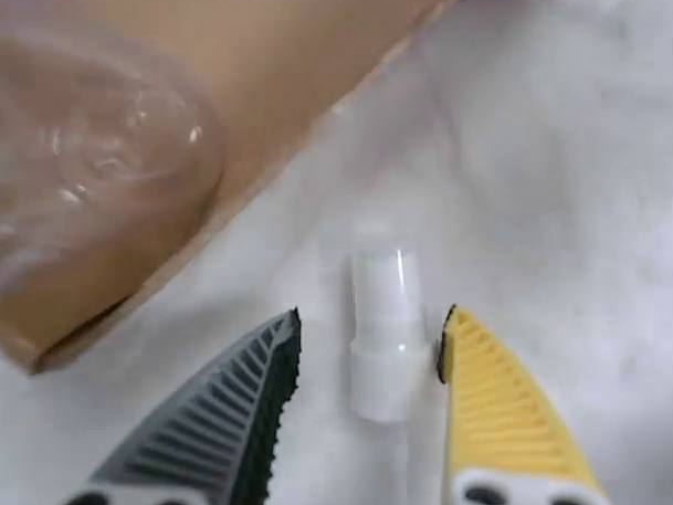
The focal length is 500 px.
In this picture, how far from the camera is point <192, 227>?
14.0 cm
Guess how far the cardboard box located at <302, 52> is from the lens.
13.5 cm
How far away from the viewer does point <563, 166> sit?
14.2 cm
the camera and point <344, 328> more than 20 cm apart?
nope
How distant is the cardboard box located at <302, 52> from point <130, 22>?
4.6 cm
Range to point <230, 11>?
13.3 cm
